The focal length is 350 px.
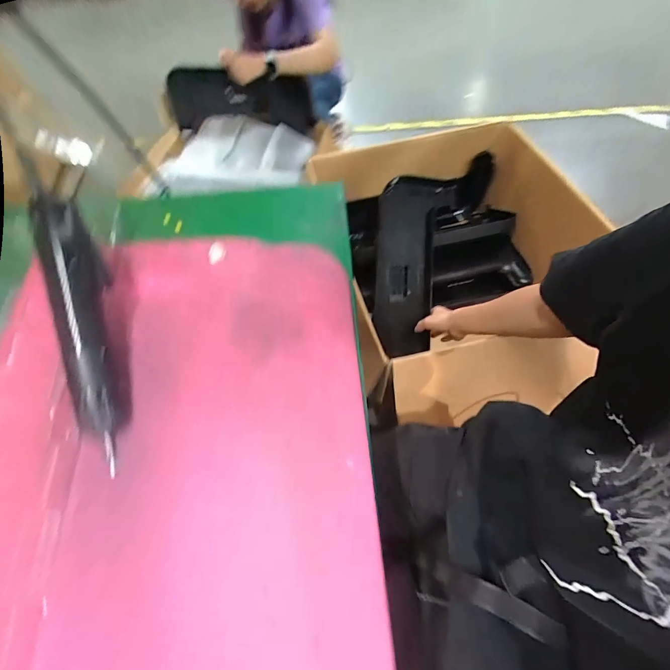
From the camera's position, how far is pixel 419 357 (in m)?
0.553

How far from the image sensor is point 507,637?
357mm

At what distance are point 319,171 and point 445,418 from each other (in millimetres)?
647

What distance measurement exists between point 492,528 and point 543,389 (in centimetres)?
35.3

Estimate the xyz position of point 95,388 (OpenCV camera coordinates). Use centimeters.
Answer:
(-19.0, 4.2, 27.6)

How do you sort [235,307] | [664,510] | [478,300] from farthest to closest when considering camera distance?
[478,300]
[235,307]
[664,510]

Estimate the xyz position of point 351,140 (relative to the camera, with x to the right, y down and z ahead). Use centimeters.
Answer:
(7.8, -89.9, 161.1)

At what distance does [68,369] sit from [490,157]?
1003 mm

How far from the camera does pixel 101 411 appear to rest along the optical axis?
277 millimetres

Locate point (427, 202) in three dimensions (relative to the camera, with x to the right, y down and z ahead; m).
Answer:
(0.236, -0.337, 0.886)

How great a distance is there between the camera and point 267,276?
354 mm

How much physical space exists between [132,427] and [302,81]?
1.412m

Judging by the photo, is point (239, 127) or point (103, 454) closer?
point (103, 454)

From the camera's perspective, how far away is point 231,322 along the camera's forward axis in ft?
1.073

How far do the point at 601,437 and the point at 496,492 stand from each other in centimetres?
12.3

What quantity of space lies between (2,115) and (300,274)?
1378 millimetres

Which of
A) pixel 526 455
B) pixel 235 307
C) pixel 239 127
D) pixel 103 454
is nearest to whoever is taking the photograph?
pixel 103 454

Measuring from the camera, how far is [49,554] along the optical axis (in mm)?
239

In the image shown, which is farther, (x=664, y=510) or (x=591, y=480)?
(x=591, y=480)

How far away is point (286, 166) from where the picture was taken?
1.274 metres

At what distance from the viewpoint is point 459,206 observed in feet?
3.262

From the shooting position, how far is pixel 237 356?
1.033ft

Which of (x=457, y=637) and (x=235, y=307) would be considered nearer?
(x=235, y=307)
